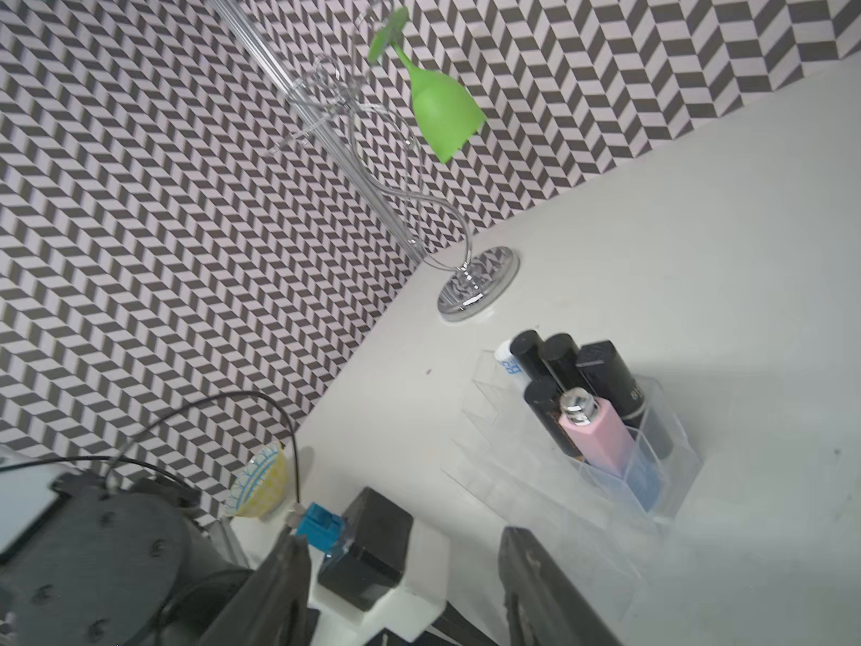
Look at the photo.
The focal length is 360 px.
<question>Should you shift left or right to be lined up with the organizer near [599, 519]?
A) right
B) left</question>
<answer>A</answer>
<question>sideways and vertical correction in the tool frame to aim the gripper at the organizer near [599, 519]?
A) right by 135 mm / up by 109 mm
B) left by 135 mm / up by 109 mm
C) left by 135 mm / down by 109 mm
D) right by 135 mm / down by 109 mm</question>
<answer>D</answer>
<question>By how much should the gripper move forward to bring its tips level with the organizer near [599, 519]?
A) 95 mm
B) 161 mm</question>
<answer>A</answer>
